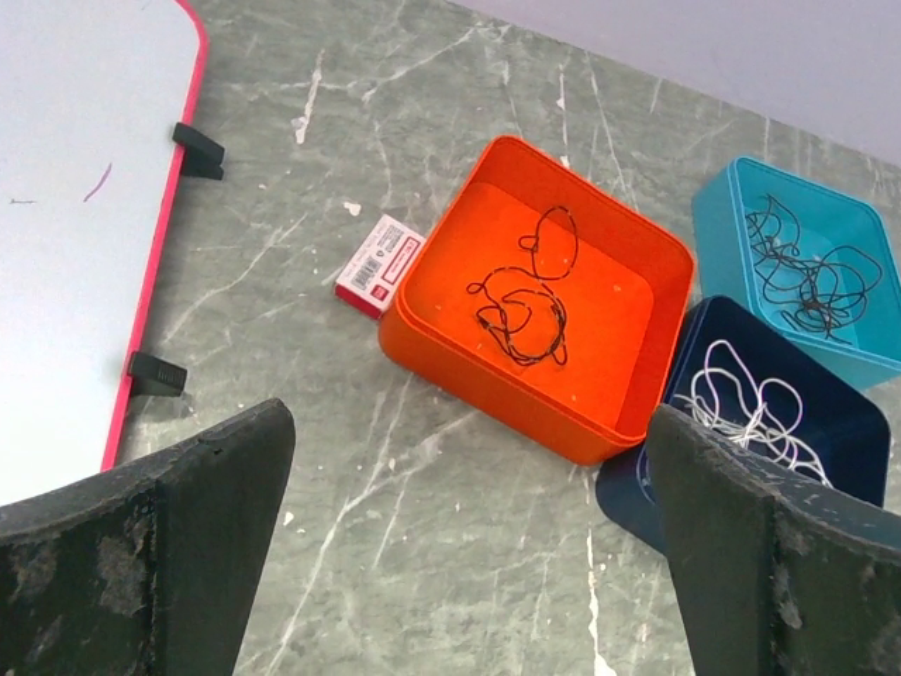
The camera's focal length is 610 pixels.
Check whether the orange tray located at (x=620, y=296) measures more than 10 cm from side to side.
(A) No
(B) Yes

(B)

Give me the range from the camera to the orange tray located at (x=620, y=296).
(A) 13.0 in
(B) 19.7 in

(B)

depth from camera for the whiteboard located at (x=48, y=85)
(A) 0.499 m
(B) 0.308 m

(B)

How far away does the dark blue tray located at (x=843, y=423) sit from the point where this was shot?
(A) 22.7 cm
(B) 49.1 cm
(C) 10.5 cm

(B)

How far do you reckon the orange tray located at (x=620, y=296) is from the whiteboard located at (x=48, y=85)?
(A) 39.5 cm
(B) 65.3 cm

(A)

